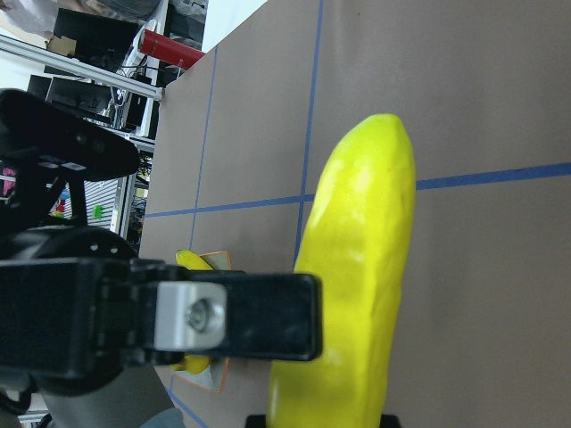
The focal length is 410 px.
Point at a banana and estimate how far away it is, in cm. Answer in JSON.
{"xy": [355, 241], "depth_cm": 13.5}
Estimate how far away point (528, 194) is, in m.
0.343
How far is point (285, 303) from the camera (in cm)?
9.6
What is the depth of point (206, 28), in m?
1.364
